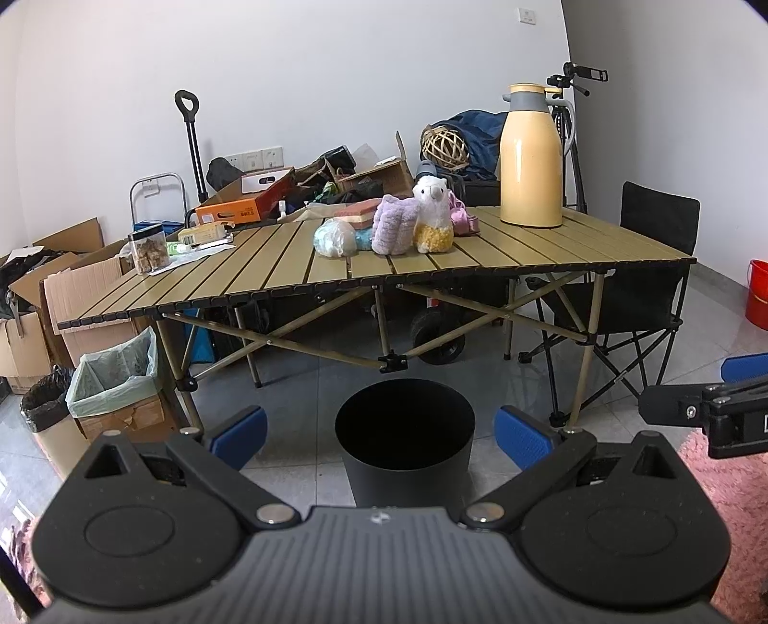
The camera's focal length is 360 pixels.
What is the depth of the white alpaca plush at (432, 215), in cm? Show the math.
Actual size ≈ 11.5 cm
Endpoints: (432, 176), (433, 252)
Apparent size = sqrt((433 - 432)^2 + (252 - 176)^2) = 76 px
Depth = focal length * actual size / apparent size = 360 * 11.5 / 76 = 54.5 cm
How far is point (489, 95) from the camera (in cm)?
133.0
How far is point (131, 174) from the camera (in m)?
1.260
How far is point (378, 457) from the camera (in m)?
0.674
